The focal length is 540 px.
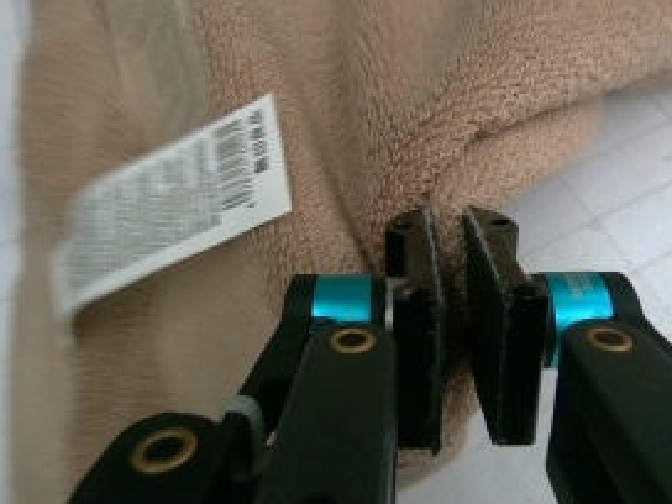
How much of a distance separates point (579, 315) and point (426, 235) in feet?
0.100

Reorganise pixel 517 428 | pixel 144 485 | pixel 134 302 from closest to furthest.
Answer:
1. pixel 144 485
2. pixel 517 428
3. pixel 134 302

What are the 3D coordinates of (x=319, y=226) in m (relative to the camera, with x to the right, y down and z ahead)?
(-0.004, -0.007, 0.134)

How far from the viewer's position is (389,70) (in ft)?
0.489

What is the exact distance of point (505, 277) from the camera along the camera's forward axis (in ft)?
0.263

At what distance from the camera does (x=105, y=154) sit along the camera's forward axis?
174mm

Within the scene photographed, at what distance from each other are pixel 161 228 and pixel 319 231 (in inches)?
1.74

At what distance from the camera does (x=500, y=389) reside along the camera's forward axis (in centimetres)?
8.0

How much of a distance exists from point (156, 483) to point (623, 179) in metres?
0.159

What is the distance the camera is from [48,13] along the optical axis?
0.202 meters

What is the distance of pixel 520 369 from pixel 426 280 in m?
0.019

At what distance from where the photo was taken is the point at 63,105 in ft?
0.602

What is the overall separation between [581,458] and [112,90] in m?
0.175

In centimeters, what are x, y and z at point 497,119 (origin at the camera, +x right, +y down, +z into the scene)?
(4.0, -3.3, 13.0)

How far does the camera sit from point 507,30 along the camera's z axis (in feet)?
0.443

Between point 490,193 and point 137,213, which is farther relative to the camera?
point 137,213

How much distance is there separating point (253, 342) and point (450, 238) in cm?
5.0

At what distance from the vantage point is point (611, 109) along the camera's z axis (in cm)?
17.5

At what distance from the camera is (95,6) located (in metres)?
0.199

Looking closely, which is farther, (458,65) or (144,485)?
(458,65)

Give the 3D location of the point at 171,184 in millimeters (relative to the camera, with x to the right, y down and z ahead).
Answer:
(-46, -19, 157)

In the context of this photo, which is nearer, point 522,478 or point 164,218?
point 522,478

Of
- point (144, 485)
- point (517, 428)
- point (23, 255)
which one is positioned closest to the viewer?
point (144, 485)
